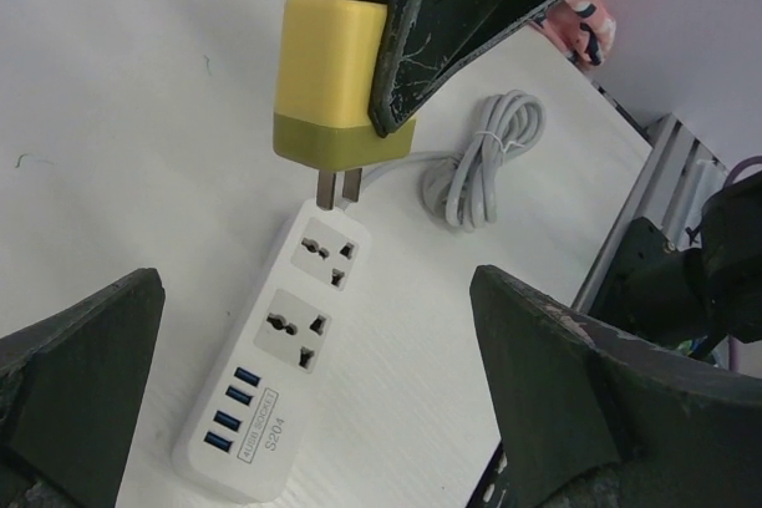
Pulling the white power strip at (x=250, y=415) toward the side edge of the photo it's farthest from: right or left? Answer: right
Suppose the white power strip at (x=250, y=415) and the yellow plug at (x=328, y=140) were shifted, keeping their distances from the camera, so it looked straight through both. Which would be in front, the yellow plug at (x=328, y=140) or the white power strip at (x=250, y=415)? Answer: the yellow plug
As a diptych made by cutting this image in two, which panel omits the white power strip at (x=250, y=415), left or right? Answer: right
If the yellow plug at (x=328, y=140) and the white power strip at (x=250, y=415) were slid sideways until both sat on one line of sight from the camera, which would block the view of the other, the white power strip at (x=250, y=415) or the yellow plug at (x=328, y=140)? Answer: the yellow plug
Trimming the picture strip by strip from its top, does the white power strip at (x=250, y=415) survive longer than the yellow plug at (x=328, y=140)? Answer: yes
